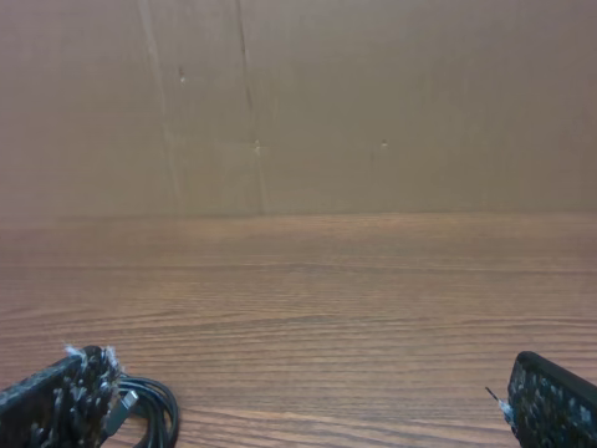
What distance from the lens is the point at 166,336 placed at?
40.8 centimetres

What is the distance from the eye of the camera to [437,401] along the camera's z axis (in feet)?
0.998

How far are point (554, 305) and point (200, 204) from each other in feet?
1.698

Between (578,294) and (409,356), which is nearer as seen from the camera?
(409,356)

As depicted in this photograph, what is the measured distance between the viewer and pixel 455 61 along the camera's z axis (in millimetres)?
522

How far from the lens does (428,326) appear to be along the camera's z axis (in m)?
0.381

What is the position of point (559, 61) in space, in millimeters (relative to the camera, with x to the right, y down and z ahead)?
(336, -209, 499)

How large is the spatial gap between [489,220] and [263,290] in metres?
0.342

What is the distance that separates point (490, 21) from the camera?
49.6 cm

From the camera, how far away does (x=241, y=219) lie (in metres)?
0.657

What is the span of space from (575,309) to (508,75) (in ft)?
1.021

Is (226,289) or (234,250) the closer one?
(226,289)

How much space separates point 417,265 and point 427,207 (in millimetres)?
159

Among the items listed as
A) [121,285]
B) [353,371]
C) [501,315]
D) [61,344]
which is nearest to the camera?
[353,371]

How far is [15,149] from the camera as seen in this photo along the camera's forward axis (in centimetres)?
69.6

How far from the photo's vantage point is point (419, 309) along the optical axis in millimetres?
406

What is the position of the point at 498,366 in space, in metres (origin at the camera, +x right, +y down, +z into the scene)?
(0.167, 0.119, 0.328)

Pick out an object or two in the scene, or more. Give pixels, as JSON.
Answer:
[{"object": "cables", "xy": [147, 405]}]
